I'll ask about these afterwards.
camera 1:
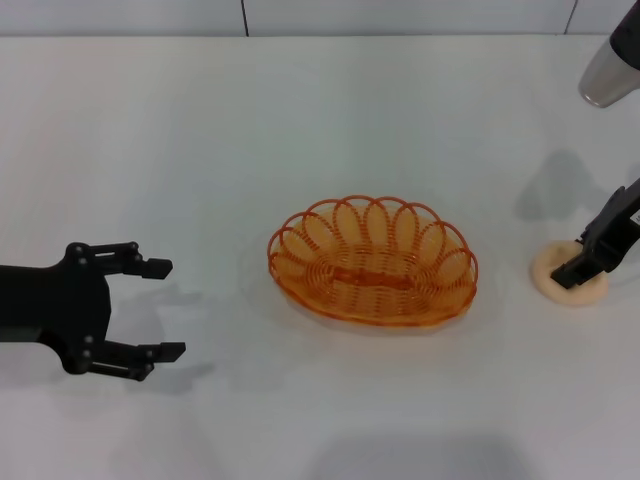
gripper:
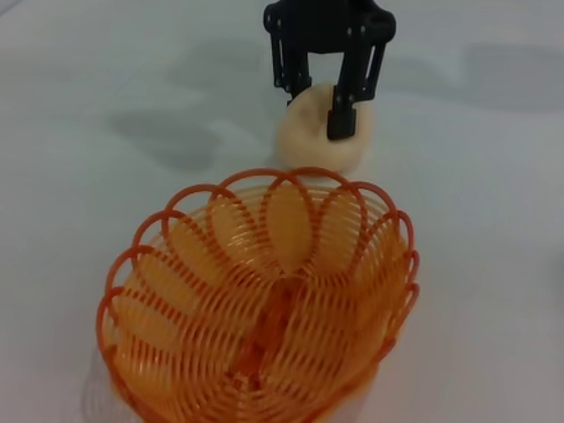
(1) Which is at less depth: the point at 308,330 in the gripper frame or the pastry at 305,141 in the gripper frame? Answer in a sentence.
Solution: The point at 308,330 in the gripper frame is closer.
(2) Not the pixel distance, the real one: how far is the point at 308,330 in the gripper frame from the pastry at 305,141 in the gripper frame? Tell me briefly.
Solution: Roughly 0.146 m in a straight line.
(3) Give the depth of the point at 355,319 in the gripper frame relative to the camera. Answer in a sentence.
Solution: It's 0.371 m away.
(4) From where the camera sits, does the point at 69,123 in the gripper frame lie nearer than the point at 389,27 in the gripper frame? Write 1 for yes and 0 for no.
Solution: 0
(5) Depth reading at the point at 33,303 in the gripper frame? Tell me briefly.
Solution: Roughly 0.398 m from the viewpoint.
